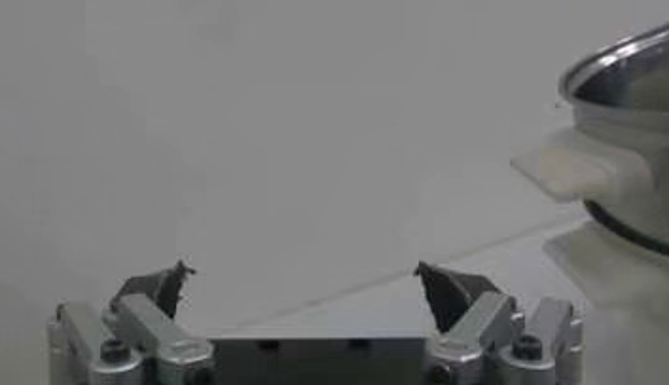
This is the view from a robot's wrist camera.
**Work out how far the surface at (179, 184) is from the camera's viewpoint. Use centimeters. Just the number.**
65.3

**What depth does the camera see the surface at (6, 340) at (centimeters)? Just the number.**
67.5

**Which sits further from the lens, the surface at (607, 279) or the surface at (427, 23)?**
surface at (427, 23)

